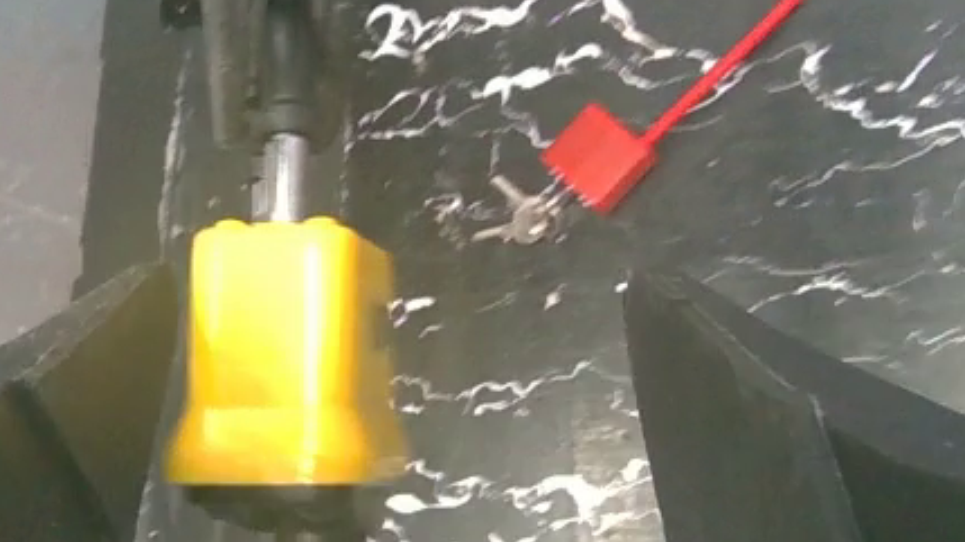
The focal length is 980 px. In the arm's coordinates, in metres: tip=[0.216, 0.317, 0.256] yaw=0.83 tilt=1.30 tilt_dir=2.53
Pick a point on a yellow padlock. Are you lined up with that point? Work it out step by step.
Yellow padlock: pixel (289, 419)
Going straight down, the gripper lands at: (401, 283)
Gap right in the image ≈ -0.004 m
Gap up in the image ≈ -0.022 m
Image right, in the arm's axes = (cos(yaw), sin(yaw)) = (cos(0.83), sin(0.83)) = (0.675, 0.738)
Image up, in the arm's axes = (-sin(yaw), cos(yaw)) = (-0.738, 0.675)
Move = gap right · image right + gap up · image up = -0.004 · (0.675, 0.738) + (-0.022) · (-0.738, 0.675) = (0.014, -0.018) m
Target = tip + move = (0.216, 0.317) + (0.014, -0.018) = (0.230, 0.299) m
Distance to move = √(0.014² + (-0.018)²) = 0.023 m
Lined up (within 0.02 m)? 0.023 ≥ 0.02, so no
